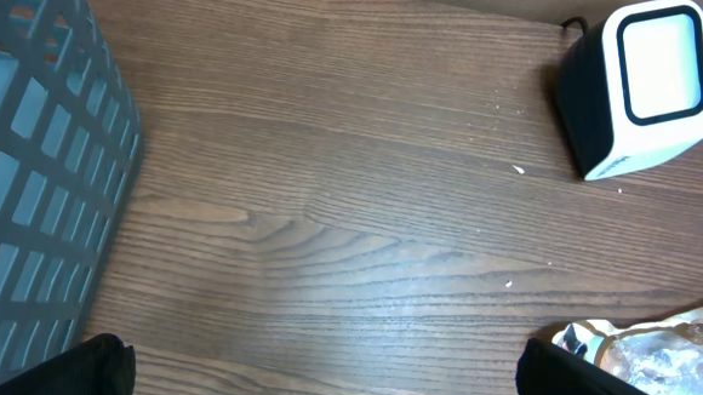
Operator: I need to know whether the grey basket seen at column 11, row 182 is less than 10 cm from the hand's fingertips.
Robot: no
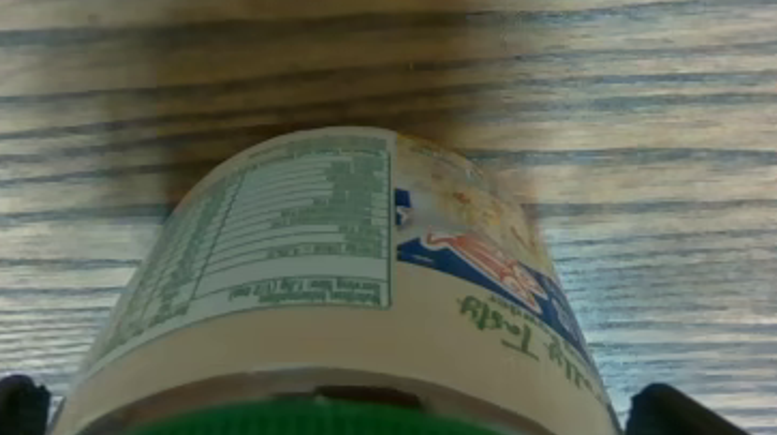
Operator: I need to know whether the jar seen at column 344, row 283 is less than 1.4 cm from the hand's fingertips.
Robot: no
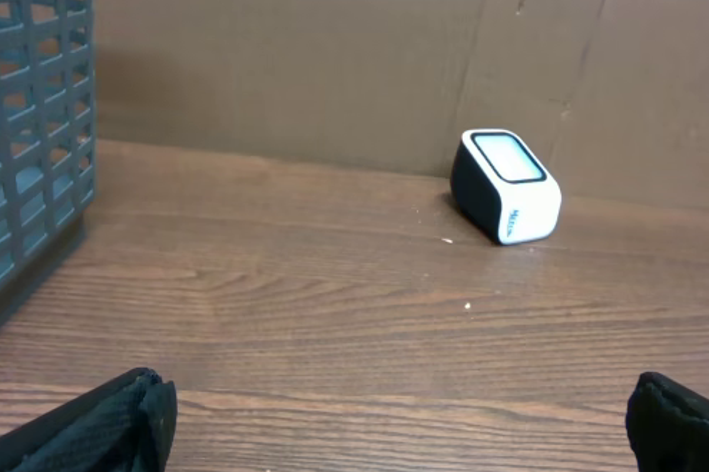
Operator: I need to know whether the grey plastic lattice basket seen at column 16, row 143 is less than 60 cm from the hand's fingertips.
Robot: yes
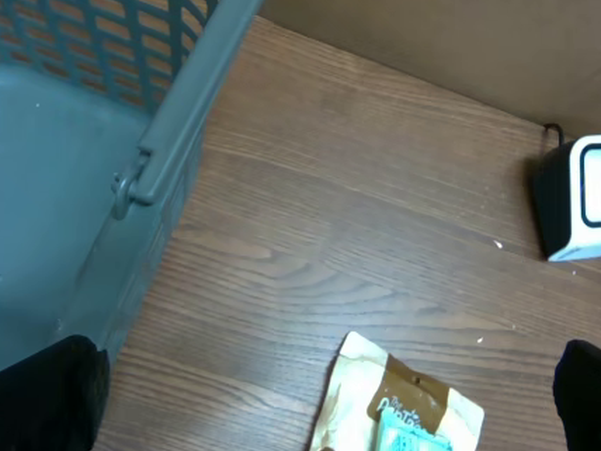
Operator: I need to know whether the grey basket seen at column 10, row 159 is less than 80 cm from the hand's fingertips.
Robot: yes
